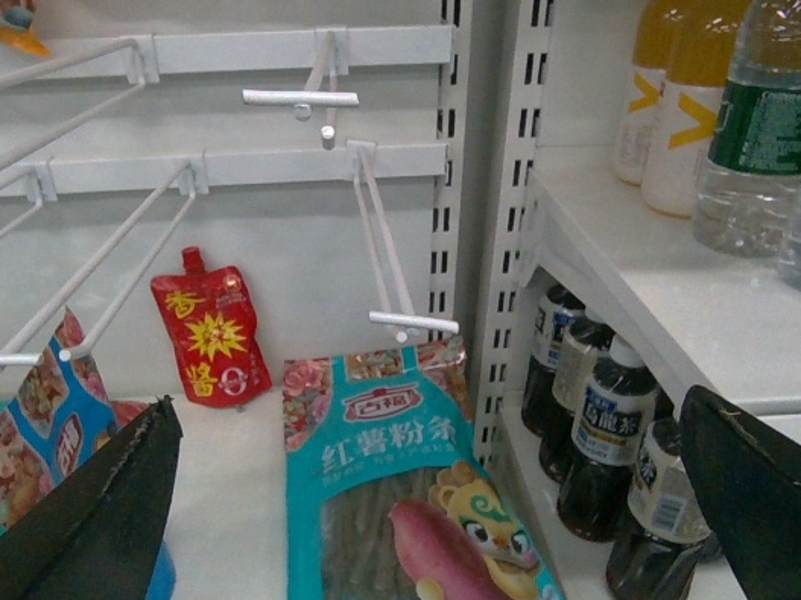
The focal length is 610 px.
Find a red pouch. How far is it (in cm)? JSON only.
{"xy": [207, 309], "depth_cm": 61.5}
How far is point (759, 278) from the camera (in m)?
0.393
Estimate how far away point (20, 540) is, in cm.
6.9
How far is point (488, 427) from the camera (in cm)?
75.2
